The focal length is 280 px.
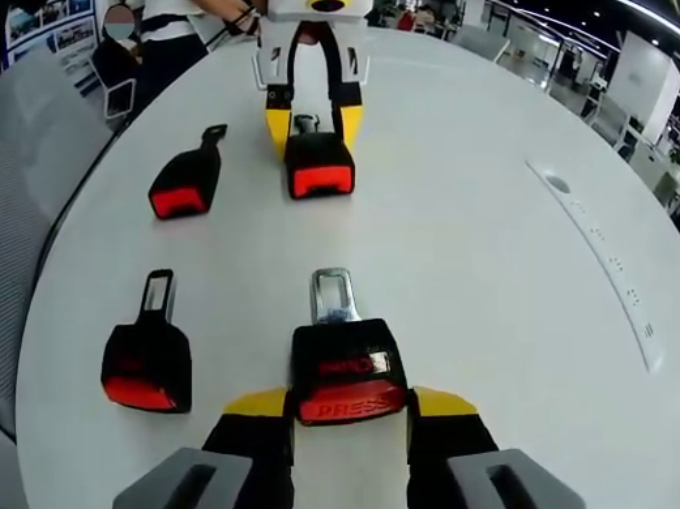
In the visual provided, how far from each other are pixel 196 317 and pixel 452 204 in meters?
0.21

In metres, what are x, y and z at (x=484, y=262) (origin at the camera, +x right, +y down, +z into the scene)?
(0.105, 0.005, 0.181)

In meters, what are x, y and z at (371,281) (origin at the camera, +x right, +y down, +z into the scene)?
(0.019, 0.016, 0.167)

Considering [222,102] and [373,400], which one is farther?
[222,102]

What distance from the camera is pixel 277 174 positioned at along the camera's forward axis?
0.23 meters

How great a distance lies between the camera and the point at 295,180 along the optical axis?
0.634 ft

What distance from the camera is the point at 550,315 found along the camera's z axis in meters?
0.16

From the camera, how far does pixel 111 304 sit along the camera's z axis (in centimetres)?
14.4

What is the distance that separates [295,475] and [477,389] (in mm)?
105

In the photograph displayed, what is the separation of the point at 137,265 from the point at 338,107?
20.2 cm

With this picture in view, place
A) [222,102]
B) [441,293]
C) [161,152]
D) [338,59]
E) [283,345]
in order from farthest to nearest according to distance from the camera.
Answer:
1. [222,102]
2. [161,152]
3. [338,59]
4. [441,293]
5. [283,345]

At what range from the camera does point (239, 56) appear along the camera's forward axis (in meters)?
0.60

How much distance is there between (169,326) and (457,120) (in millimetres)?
399

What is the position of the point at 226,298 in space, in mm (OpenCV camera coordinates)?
(-68, 25, 155)

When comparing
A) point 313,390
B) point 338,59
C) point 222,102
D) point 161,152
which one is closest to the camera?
point 313,390

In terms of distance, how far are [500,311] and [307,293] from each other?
12.5 centimetres

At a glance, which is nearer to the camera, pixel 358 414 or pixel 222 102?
pixel 358 414

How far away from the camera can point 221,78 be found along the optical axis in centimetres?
45.4

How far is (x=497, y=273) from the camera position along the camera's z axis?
176 millimetres

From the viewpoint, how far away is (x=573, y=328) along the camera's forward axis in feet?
0.49

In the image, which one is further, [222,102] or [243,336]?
[222,102]

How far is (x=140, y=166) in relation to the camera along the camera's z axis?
0.819ft

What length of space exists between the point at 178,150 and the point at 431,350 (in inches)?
12.57
